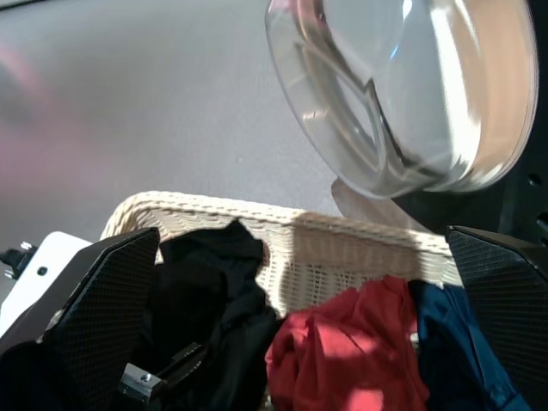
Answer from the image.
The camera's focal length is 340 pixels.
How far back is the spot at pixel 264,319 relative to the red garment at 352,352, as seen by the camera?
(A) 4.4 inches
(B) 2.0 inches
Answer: B
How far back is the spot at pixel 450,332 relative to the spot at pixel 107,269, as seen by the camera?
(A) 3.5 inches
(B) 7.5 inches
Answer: B
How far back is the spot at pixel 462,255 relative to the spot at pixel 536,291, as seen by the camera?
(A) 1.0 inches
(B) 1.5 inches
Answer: A
